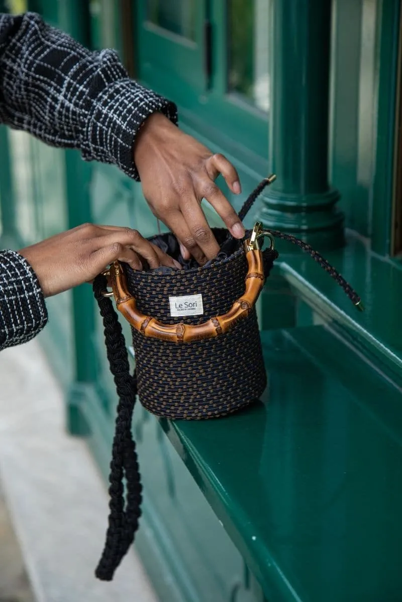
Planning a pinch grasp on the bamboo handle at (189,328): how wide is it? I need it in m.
0.155

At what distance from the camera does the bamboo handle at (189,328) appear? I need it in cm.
152.5

